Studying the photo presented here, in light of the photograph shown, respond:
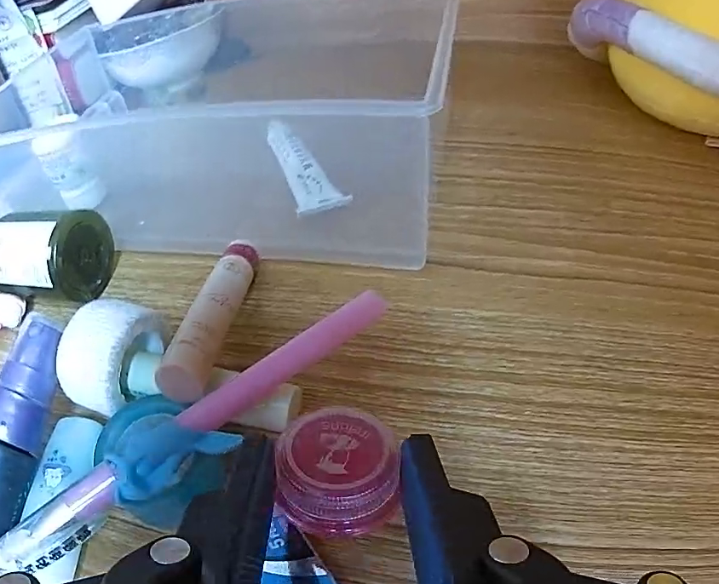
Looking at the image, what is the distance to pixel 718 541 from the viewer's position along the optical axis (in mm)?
117

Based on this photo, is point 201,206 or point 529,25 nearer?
point 201,206

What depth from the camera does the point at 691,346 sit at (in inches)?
6.54

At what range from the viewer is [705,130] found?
234 millimetres

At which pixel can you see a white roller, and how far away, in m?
(109,354), 0.147 m

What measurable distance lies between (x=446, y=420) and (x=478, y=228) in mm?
94

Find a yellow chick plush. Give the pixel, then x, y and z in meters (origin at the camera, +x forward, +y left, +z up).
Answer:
(718, 14), at (0.180, -0.170, 0.133)

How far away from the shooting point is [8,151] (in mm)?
191

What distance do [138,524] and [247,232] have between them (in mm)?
119

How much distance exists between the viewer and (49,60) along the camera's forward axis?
0.904 feet

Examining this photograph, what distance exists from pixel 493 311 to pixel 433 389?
0.04 m

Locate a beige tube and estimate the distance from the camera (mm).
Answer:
(211, 320), 168 mm

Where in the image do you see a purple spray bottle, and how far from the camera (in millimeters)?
[2, 439], 132 millimeters

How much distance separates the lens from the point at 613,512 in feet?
0.43

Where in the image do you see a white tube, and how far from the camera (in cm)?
(307,171), 17.9 cm

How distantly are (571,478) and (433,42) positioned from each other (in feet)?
0.79

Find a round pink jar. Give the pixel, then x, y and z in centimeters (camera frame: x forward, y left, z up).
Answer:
[339, 482], at (11.6, 0.4, -4.4)

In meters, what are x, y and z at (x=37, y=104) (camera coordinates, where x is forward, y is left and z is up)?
(0.273, 0.200, 0.122)

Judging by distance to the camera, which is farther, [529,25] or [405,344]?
[529,25]

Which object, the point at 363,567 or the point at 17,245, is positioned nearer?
the point at 363,567

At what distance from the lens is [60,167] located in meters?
0.20

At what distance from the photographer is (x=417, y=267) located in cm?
20.4

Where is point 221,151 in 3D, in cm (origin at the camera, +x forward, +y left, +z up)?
(17.7, 4.8, 5.0)
